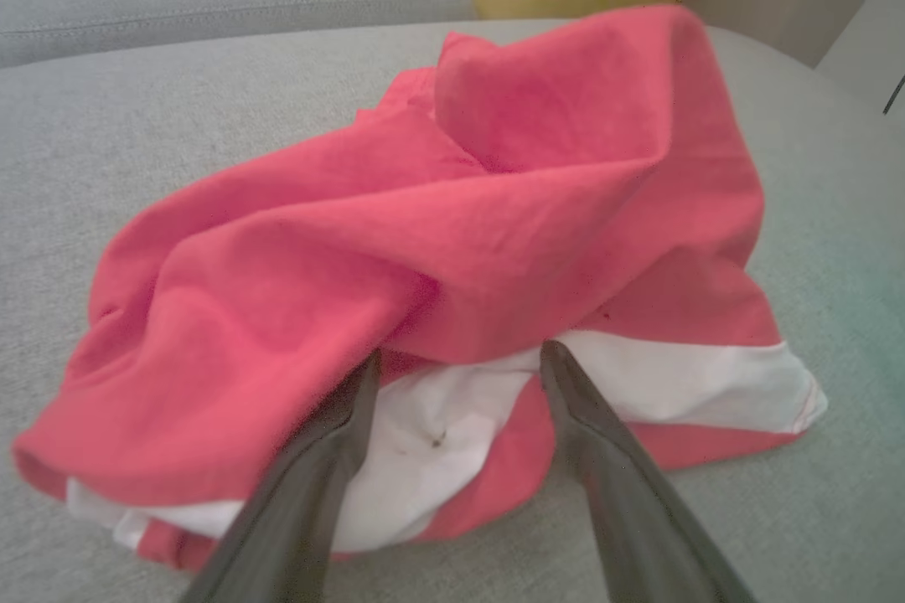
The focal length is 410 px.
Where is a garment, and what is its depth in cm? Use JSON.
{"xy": [425, 243], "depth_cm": 7.7}
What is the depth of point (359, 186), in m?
0.10
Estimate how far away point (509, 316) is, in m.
0.09
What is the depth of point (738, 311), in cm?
12.0
